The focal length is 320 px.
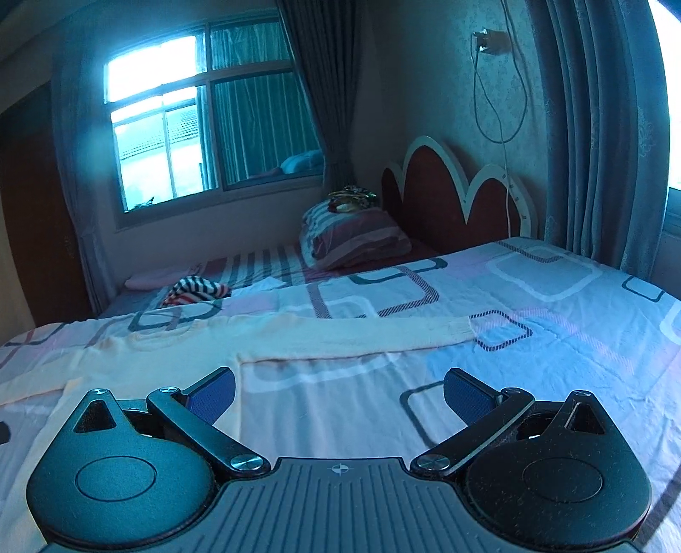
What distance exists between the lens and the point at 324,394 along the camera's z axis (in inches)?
16.19

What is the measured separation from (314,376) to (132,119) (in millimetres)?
2490

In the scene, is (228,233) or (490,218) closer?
(490,218)

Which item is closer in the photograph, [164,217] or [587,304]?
[587,304]

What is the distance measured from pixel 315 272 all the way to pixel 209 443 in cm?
156.9

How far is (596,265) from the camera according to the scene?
60.3cm

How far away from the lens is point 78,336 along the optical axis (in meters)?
0.627

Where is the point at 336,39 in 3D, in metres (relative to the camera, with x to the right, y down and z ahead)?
(-0.028, -1.805, 1.714)

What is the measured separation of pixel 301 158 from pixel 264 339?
2016 millimetres

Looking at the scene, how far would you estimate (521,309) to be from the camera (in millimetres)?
536

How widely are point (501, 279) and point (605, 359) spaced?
0.340 metres

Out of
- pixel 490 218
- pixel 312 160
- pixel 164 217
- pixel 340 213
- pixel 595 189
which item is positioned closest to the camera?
pixel 595 189

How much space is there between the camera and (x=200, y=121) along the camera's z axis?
1.915 metres

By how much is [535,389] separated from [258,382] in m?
0.389

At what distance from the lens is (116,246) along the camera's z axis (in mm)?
1918

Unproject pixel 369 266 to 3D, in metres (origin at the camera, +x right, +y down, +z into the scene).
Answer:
(0.145, -0.136, 1.580)

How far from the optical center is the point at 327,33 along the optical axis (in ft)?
5.526

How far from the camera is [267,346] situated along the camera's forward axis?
52.9 cm

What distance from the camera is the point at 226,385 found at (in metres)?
0.117

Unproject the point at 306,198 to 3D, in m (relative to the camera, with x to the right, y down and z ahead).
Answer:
(-0.241, -0.680, 2.191)

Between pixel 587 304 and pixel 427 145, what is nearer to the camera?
pixel 587 304

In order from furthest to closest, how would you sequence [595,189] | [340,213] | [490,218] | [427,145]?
[340,213] > [427,145] > [490,218] > [595,189]

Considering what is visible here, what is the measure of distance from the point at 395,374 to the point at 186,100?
94.32 inches
